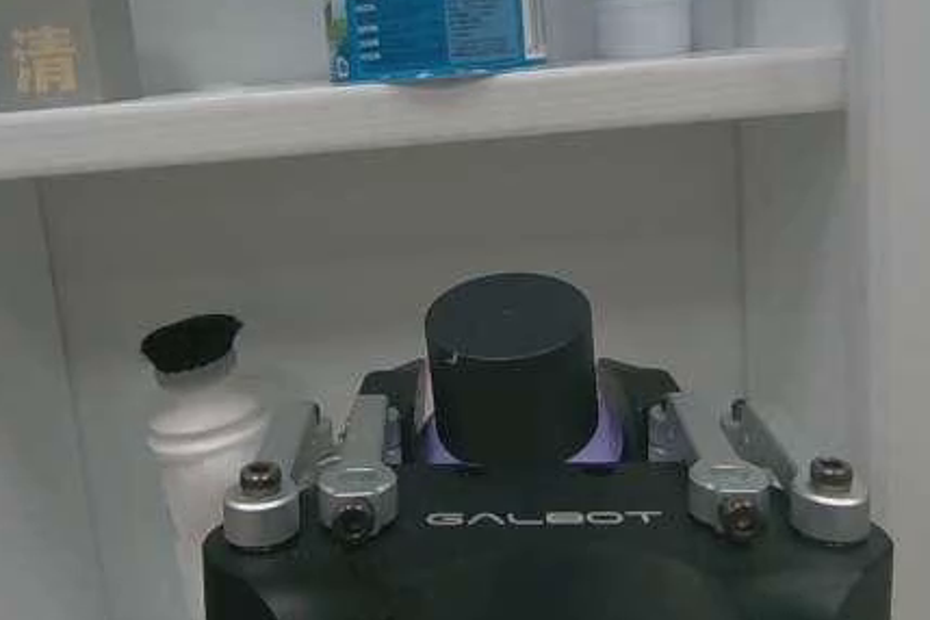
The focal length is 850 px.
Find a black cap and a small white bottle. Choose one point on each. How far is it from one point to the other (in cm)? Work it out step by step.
Black cap: pixel (191, 343), depth ≈ 27.8 cm
Small white bottle: pixel (211, 421), depth ≈ 27.3 cm
Gap across the image ≈ 2.6 cm
Depth gap = 27.8 − 27.3 = 0.5 cm
Distance = √(gap across the image² + depth gap²) = √(2.6² + 0.5²) = 2.6 cm
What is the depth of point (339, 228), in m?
0.32
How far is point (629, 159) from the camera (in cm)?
32.2
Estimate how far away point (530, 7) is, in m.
0.23
